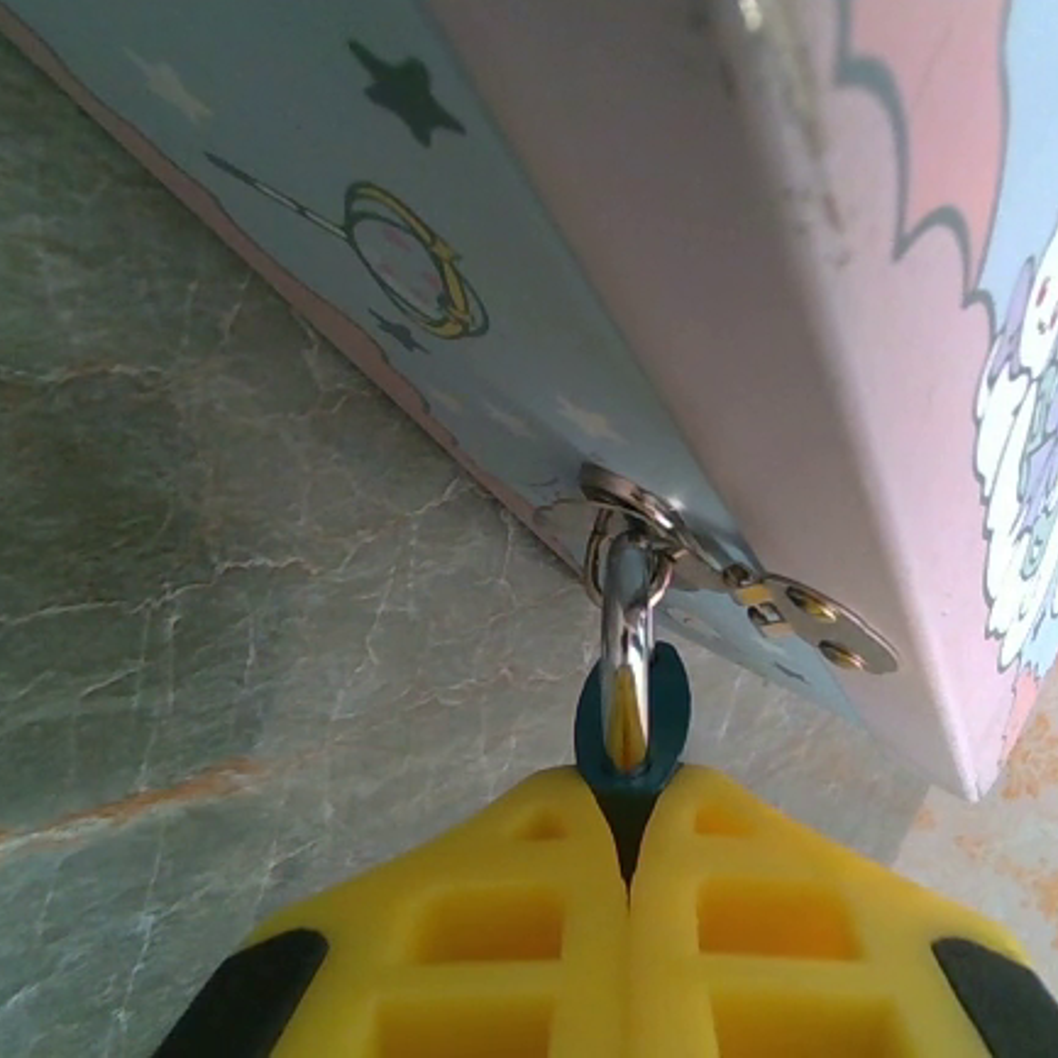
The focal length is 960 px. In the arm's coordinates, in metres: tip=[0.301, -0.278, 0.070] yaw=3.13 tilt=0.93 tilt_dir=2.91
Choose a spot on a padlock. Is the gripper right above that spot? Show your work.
Padlock: pixel (660, 731)
Spot straight below the gripper: (266, 590)
Gap right in the picture ≈ 0.006 m
Gap up in the picture ≈ 0.009 m, after correcting for the viewing angle (in raw pixels, the point is below the landing spot)
Picture right, in the arm's axes = (cos(yaw), sin(yaw)) = (cos(3.13), sin(3.13)) = (-1.000, 0.012)
Picture up, in the arm's axes = (-sin(yaw), cos(yaw)) = (-0.012, -1.000)
Move = gap right × picture right + gap up × picture up = 0.006 × (-1.000, 0.012) + 0.009 × (-0.012, -1.000) = (-0.006, -0.009) m
Target = tip + move = (0.301, -0.278) + (-0.006, -0.009) = (0.295, -0.287) m
Length of the move = √((-0.006)² + (-0.009)²) = 0.011 m
Lined up (within 0.02 m)? 0.011 < 0.02, so yes
